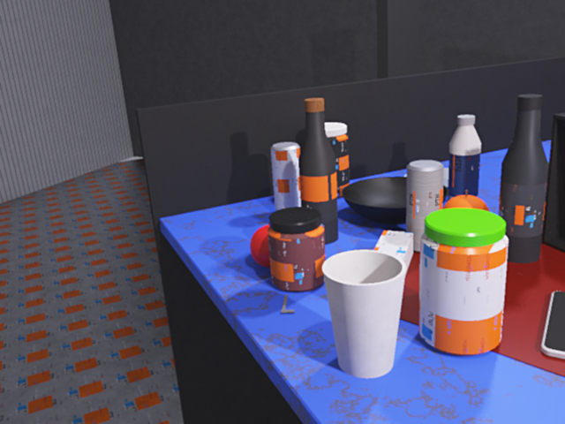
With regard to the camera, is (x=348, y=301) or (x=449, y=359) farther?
(x=449, y=359)

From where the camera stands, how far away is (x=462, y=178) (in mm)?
1012

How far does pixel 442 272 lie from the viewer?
556 millimetres

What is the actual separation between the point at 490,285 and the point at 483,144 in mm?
907

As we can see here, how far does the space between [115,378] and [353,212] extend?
3.968 ft

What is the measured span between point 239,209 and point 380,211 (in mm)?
309

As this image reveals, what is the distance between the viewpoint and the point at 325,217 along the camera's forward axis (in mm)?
882

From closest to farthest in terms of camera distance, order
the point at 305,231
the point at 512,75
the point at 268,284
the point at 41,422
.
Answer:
1. the point at 305,231
2. the point at 268,284
3. the point at 512,75
4. the point at 41,422

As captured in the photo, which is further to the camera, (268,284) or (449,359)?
(268,284)

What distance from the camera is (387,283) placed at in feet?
1.692

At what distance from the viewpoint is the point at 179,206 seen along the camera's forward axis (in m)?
1.087

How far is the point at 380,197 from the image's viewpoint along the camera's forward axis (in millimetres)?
1060

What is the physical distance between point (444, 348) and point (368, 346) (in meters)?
0.096

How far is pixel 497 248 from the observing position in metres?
0.544

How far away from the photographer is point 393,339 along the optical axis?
55.4cm

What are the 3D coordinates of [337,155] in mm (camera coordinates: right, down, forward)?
(109, -111, 1087)

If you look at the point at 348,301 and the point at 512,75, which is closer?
the point at 348,301

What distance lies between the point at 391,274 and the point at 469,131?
20.47 inches

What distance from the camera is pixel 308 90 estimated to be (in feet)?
3.724

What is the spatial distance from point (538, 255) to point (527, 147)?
16.0 cm

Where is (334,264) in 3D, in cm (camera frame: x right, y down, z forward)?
(5.4, 5.5, 57.7)

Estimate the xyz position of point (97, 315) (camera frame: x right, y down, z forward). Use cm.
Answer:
(-76.3, 42.8, 227.1)

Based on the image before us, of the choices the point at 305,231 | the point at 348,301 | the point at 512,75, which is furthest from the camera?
the point at 512,75
